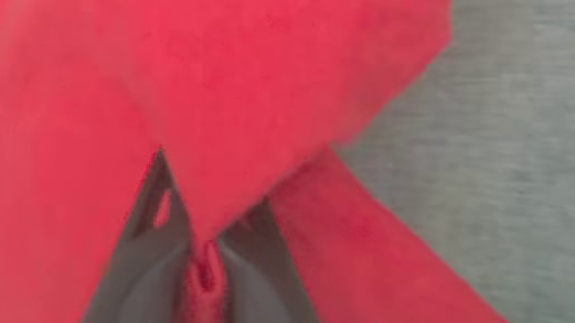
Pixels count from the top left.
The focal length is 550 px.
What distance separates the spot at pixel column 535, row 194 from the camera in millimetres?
135 mm.
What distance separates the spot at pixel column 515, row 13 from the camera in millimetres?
134 mm.
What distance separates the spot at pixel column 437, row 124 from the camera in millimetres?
142 mm.
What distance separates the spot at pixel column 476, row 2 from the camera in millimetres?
137 mm.
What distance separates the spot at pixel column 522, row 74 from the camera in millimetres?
134 mm.
